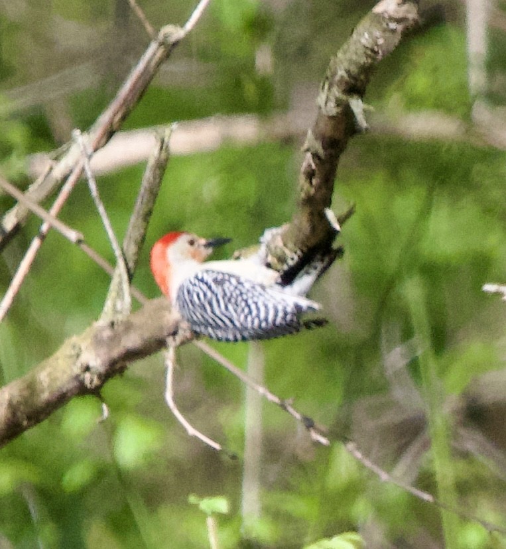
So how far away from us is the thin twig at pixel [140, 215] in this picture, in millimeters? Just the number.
703
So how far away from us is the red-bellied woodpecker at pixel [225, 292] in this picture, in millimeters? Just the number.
696
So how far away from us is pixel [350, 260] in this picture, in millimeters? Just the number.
880
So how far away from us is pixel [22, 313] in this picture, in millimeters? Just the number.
918
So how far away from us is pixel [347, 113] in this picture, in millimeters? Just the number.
509
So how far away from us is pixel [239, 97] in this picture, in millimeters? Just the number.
846
